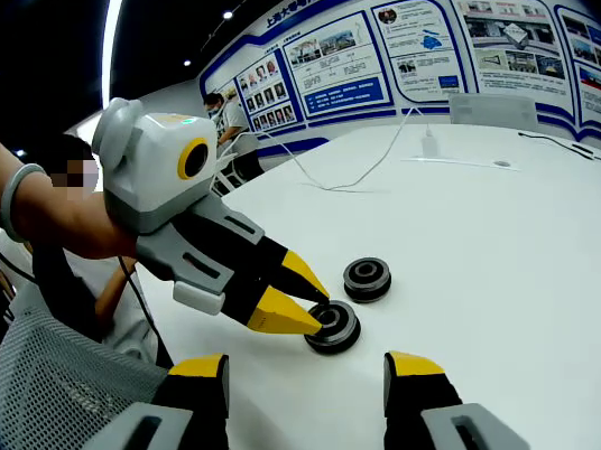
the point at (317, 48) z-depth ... 206.7 centimetres
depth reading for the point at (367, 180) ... 45.5 centimetres
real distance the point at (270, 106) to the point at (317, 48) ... 117.1 centimetres
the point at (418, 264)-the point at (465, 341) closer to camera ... The point at (465, 341)
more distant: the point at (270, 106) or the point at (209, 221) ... The point at (270, 106)
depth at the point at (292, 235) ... 34.4 centimetres
